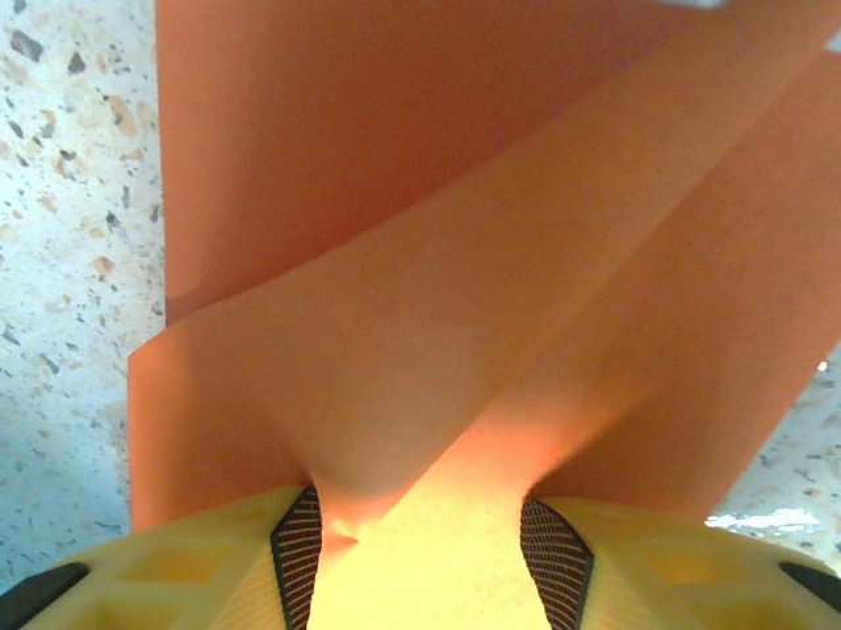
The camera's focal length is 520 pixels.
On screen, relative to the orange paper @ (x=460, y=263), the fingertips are lower.
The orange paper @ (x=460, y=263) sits 49 millimeters from the gripper's fingertips.
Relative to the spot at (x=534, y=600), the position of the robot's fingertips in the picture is higher.
